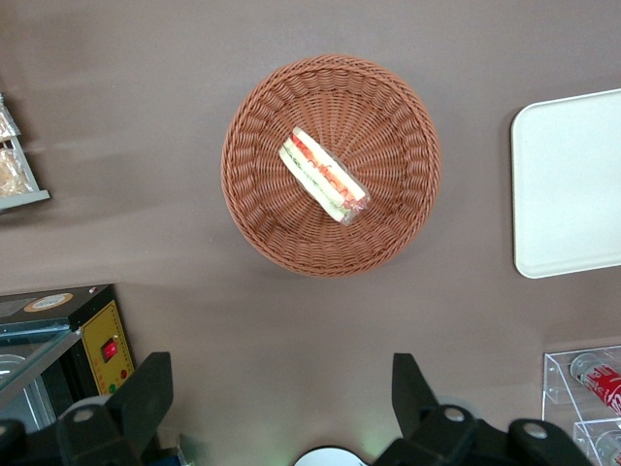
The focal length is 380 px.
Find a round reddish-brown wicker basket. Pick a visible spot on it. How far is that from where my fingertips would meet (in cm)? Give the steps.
Where the fingertips would meet: at (285, 358), depth ≈ 16.3 cm
Round reddish-brown wicker basket: at (386, 129), depth ≈ 52.6 cm
Forward = object depth - fingertip depth = 52.6 - 16.3 = 36.3 cm
Right of the fingertips ≈ 11.5 cm
Down from the fingertips ≈ -20.4 cm
Distance = √(forward² + right² + down²) = √(36.3² + 11.5² + (-20.4)²) = 43.2 cm
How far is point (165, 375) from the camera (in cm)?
14.4
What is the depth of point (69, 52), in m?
0.51
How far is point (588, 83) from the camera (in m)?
0.52
